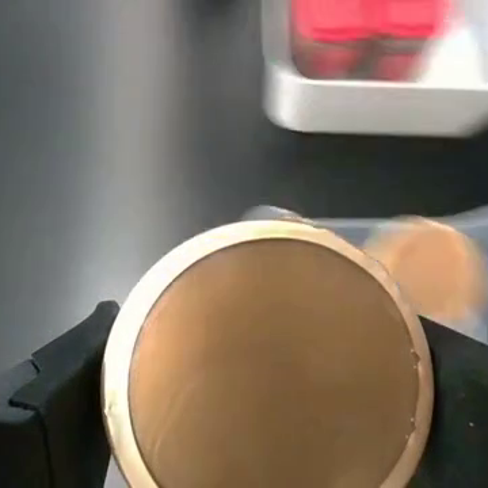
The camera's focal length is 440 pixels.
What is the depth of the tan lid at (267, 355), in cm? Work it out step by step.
Actual size ≈ 5.7 cm
Edge pixels: (106, 355), (429, 355)
Apparent size = 429 − 106 = 323 px
Distance = focal length × actual size / apparent size = 440 × 5.7 / 323 = 7.8 cm
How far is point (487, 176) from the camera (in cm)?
36.7
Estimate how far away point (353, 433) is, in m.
0.077
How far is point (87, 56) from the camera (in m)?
0.388
